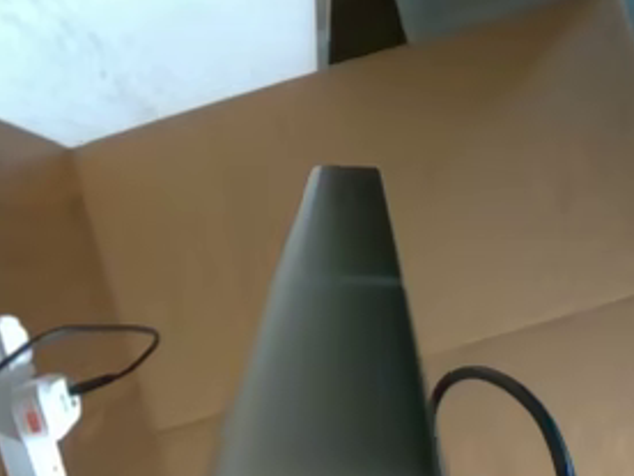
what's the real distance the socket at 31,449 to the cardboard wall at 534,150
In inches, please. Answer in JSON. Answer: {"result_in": 28.4}
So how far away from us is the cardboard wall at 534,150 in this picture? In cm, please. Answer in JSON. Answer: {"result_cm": 100.2}
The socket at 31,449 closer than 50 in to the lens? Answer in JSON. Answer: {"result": true}
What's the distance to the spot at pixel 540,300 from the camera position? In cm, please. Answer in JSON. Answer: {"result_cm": 100.4}
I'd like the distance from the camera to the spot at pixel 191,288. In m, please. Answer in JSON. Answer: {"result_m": 1.031}
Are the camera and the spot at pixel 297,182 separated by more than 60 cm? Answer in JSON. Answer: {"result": true}
